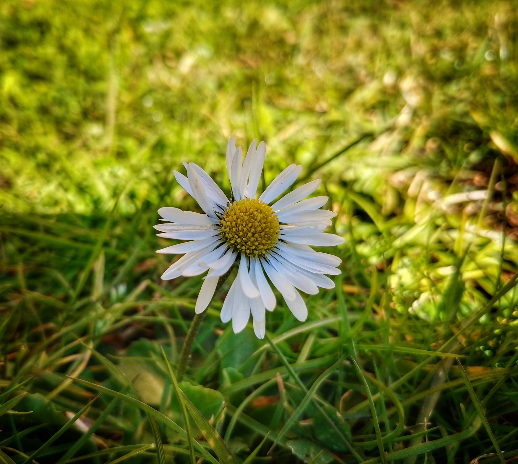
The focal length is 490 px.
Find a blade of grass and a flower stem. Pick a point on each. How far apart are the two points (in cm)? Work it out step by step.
Blade of grass: at (314, 402), depth ≈ 6.0 cm
Flower stem: at (194, 330), depth ≈ 5.6 cm
Difference in the image plane ≈ 1.7 cm
Depth difference = 6.0 - 5.6 = 0.4 cm
Distance = sqrt(difference in the image plane^2 + depth difference^2) = sqrt(1.7^2 + 0.4^2) = 1.7 cm
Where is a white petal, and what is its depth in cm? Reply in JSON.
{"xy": [307, 262], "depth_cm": 5.9}
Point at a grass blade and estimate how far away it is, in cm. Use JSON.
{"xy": [305, 402], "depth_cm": 5.8}
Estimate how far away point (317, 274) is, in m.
0.06
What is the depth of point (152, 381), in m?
0.07
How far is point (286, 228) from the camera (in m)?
0.06
